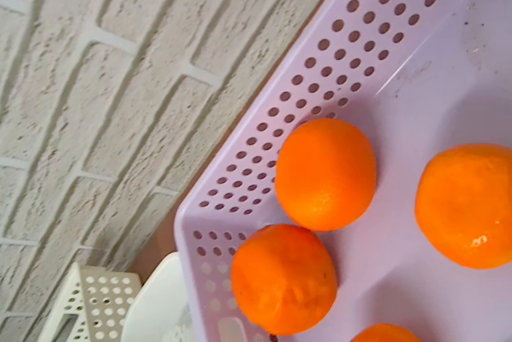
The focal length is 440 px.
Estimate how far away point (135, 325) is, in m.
0.437
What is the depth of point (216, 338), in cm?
31.6
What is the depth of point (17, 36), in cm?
35.3
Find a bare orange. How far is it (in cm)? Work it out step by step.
Location: (325, 163)
Opposite edges: (276, 175), (376, 175)
Span in the image = 376 - 276 = 100 px
Real span ~ 7.0 cm
Distance = focal length * real span / span in the image = 440 * 7.0 / 100 = 30.8 cm
